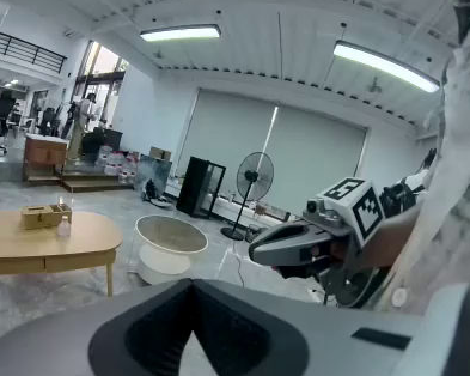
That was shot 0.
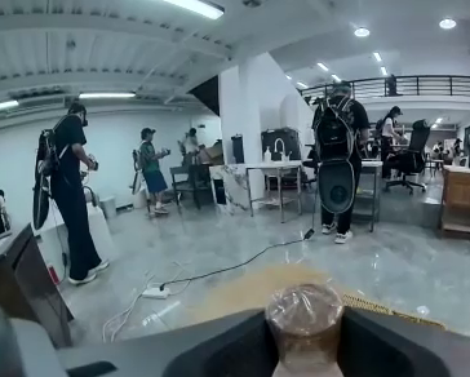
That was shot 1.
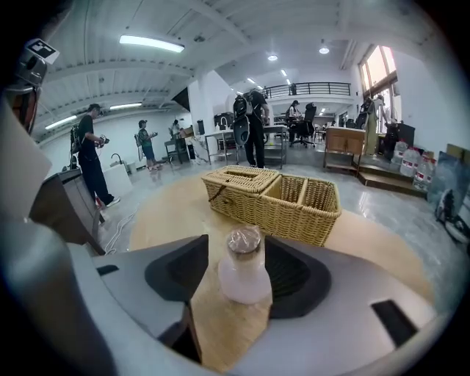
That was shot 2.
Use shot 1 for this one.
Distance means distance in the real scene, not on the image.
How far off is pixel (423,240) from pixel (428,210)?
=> 0.57m
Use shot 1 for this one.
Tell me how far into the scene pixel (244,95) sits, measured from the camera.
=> 3.39m
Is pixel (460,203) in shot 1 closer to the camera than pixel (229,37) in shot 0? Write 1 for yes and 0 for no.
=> 1
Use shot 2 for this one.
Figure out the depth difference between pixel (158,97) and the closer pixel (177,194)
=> 2.75m
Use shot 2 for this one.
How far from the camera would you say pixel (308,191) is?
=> 0.25m
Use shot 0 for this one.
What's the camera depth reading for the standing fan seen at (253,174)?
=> 3.06m
